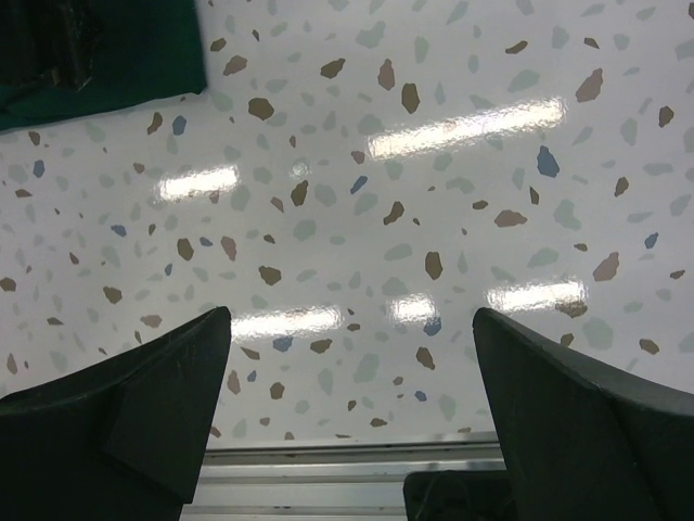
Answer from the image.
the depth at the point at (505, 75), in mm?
Around 283 mm.
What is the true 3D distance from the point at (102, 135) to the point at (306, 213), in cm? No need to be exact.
Straight line: 19 cm.
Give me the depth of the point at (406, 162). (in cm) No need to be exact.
Estimated at 30 cm.
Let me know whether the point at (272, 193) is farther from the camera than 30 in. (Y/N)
N
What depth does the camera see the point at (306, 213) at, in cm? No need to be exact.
Approximately 33 cm.
